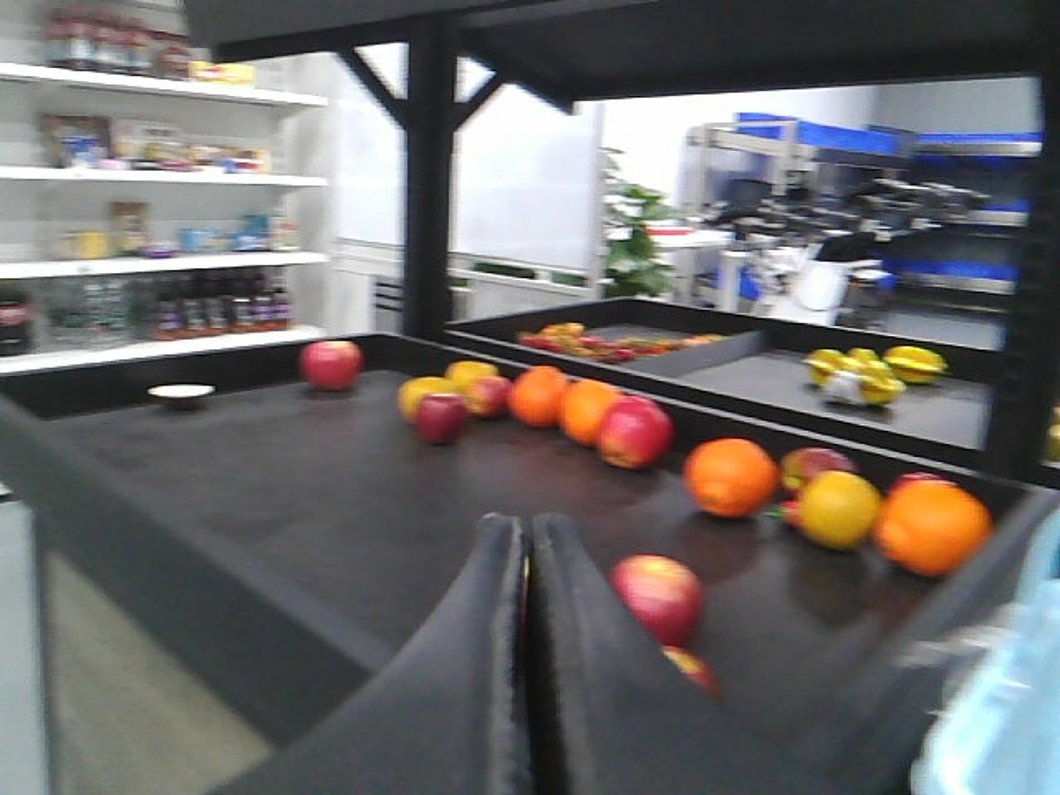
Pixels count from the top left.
**When the darker apple at pixel (x=333, y=363) and the bright apple at pixel (x=635, y=439) are slid together sideways, which edge of the bright apple at pixel (x=635, y=439) makes contact, left or right?**
Left.

**Would the centre of the photo get closer to the darker apple at pixel (x=333, y=363) if the darker apple at pixel (x=333, y=363) were nudged slightly leftward?**
No.

